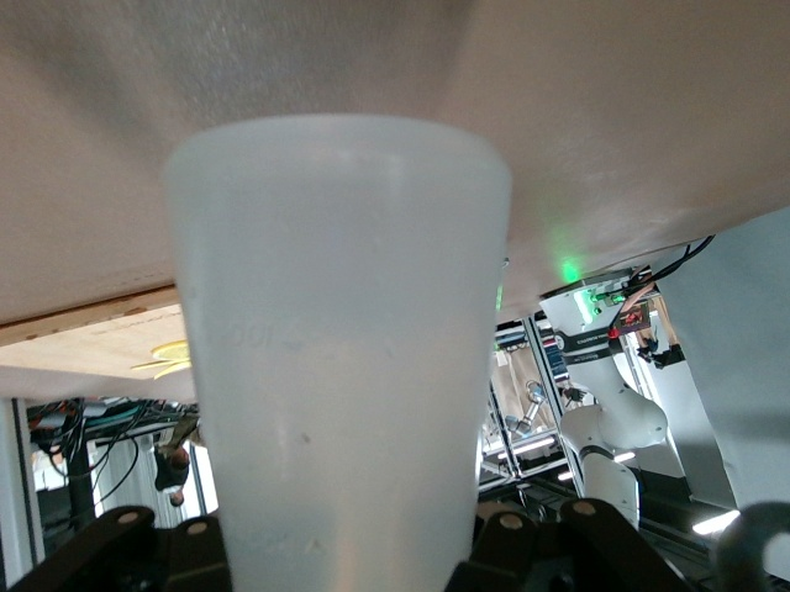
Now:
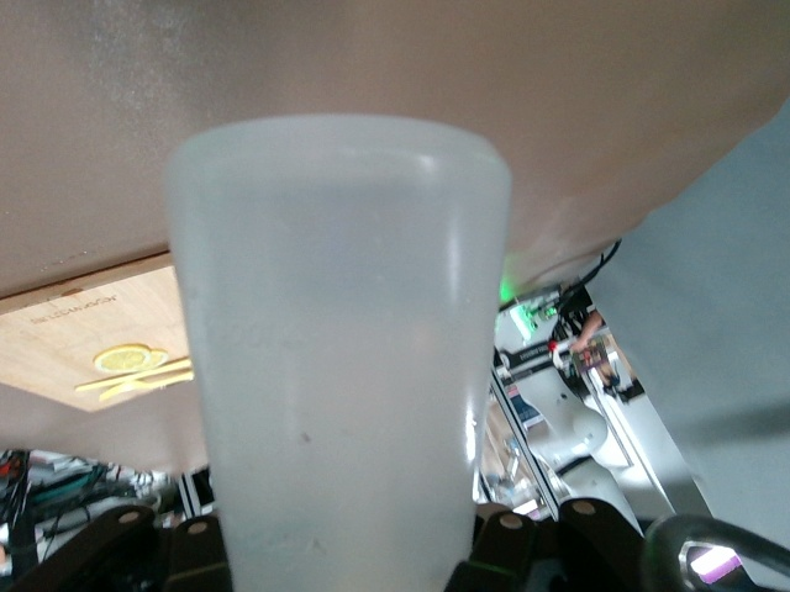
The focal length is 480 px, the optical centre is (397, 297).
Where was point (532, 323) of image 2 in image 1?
[595, 308]
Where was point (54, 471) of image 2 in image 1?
[106, 405]
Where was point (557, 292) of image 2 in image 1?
[627, 277]
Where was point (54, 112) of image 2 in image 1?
[129, 166]
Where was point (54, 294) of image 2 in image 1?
[116, 312]
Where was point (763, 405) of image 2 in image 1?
out of view
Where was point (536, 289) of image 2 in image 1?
[606, 273]
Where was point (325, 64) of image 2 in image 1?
[476, 104]
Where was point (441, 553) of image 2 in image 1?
moved
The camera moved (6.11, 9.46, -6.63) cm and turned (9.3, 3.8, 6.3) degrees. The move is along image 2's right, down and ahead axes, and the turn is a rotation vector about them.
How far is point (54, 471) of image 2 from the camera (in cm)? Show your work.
In image 1: (106, 405)
Lens distortion: small
Without the rotation = (106, 405) rotated by (-9.3, -3.8, -6.3) degrees = (61, 535)
Shift in y = 535 - 471 = 64 px
Pixels from centre = 535 - 297 = 238 px
Depth = (focal length * move down - pixels from centre * move ahead) / shift = (480 * 9.46 - 238 * (-6.63)) / 64 = (4540.8 - (-1577.94)) / 64 = 6118.74 / 64 = 95.6 cm
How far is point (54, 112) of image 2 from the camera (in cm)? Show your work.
In image 1: (129, 166)
Lens distortion: small
Without the rotation = (129, 166) rotated by (-9.3, -3.8, -6.3) degrees = (84, 275)
Shift in y = 275 - 112 = 163 px
Pixels from centre = 275 - 297 = -22 px
Depth = (focal length * move down - pixels from centre * move ahead) / shift = (480 * 9.46 - (-22) * (-6.63)) / 163 = (4540.8 - 145.86) / 163 = 4394.94 / 163 = 27.0 cm
